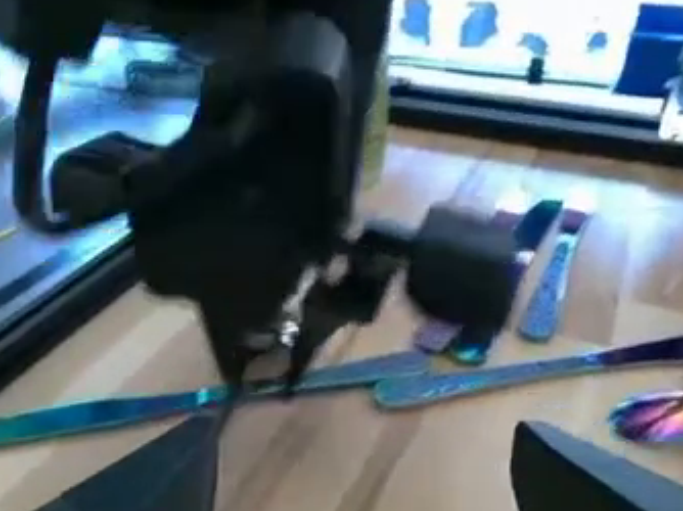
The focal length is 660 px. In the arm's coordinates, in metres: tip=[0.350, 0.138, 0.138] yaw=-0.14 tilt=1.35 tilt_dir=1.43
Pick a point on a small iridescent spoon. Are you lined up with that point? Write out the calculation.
Small iridescent spoon: pixel (667, 411)
Where the gripper would land if lowered vertically: below the image
Error right in the image ~ 0.157 m
Error up in the image ~ 0.160 m
Image right, in the arm's axes = (cos(yaw), sin(yaw)) = (cos(-0.14), sin(-0.14)) = (0.990, -0.140)
Image up, in the arm's axes = (-sin(yaw), cos(yaw)) = (0.140, 0.990)
Move = error right * image right + error up * image up = 0.157 * (0.990, -0.140) + 0.160 * (0.140, 0.990) = (0.178, 0.136) m
Target = tip + move = (0.350, 0.138) + (0.178, 0.136) = (0.528, 0.274) m
Distance to move = sqrt(0.178**2 + 0.136**2) = 0.224 m
Lined up (within 0.02 m)? 0.224 >= 0.02, so no
